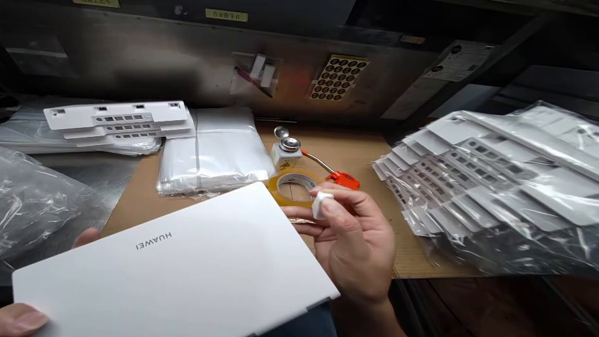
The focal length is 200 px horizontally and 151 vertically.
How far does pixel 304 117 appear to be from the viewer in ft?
2.048

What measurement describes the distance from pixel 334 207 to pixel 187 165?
0.304 meters

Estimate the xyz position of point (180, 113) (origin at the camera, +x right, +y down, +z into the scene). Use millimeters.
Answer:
(-235, -146, 356)

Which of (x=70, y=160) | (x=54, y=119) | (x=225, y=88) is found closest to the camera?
(x=54, y=119)

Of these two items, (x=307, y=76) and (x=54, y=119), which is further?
(x=307, y=76)

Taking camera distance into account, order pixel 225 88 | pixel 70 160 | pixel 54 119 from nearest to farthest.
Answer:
pixel 54 119 → pixel 70 160 → pixel 225 88

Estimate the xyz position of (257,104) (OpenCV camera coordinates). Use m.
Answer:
(-0.119, -0.238, 0.548)

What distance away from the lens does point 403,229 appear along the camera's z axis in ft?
1.496

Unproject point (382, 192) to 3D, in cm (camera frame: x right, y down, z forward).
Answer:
(18.4, 7.3, 51.6)

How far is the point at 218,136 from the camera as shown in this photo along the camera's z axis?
0.430 meters

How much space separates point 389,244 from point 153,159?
44.6cm

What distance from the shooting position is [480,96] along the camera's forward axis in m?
0.787

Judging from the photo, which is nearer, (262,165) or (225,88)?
(262,165)

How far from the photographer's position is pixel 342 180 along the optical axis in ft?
1.562

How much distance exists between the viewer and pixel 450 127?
0.376 meters

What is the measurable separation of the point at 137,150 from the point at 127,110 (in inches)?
4.16

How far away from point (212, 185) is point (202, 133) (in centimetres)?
17.7

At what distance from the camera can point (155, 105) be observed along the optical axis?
13.14 inches

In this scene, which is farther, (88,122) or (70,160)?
(70,160)

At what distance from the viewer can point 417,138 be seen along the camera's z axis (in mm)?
421

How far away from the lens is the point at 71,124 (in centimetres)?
26.9

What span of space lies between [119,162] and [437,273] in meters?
0.661

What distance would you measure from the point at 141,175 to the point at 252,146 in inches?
9.71
